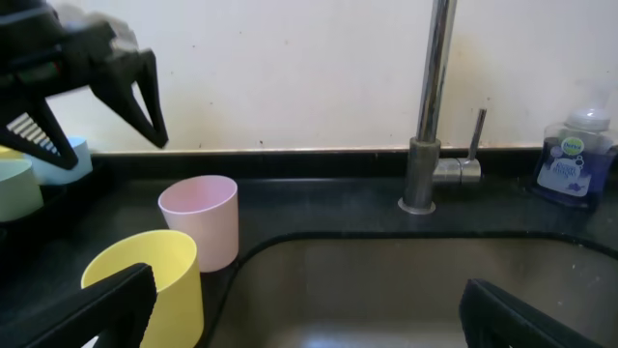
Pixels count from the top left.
- Tell me the sideways offset of the pink cup near (x=200, y=232) relative to the end effector.
A. right 105 millimeters
B. left 105 millimeters
- B.
- Is the faucet near (x=425, y=127) located at the right of the gripper, in this picture?
A. No
B. Yes
- B.
- With 200 millimeters more along my pointing direction, would I still be short of the faucet near (x=425, y=127)?
A. No
B. Yes
- B.
- How far in front of the end effector tip, along its axis, is the pink cup near (x=200, y=232)?
A. 168 millimeters
B. 299 millimeters
C. 94 millimeters
- A.
